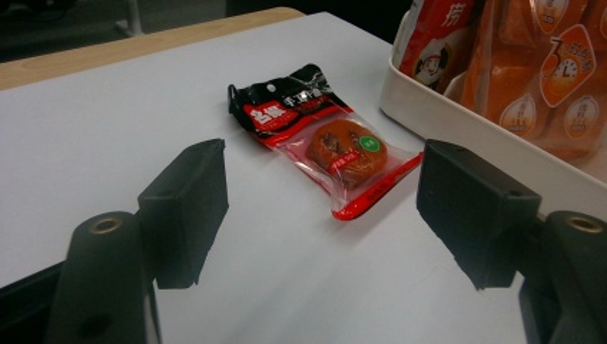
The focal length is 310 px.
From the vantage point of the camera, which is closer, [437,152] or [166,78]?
[437,152]

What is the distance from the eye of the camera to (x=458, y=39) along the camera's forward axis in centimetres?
26.3

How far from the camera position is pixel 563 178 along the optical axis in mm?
220

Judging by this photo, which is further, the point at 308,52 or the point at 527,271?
the point at 308,52

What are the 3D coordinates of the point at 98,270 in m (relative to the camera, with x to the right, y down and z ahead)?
(-0.038, 0.018, 0.057)

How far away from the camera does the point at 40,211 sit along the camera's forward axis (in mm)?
175

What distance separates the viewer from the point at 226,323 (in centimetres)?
15.4

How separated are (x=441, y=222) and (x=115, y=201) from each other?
7.21 inches

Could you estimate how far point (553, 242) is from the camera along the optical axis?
65 mm

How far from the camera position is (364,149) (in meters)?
0.235

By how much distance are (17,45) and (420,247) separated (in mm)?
1833

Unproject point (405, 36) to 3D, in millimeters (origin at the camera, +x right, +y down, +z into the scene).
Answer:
(87, -116, 264)

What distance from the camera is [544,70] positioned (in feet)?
0.773

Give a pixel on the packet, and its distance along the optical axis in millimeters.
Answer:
(325,135), 241 millimeters

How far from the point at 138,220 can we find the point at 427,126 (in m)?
0.262

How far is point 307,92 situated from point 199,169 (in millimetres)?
224

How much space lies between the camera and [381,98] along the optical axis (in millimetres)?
307

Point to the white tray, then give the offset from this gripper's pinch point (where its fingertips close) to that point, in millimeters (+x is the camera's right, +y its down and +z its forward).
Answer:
(458, 122), offset (123, -37, 148)

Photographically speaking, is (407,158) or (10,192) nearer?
(10,192)
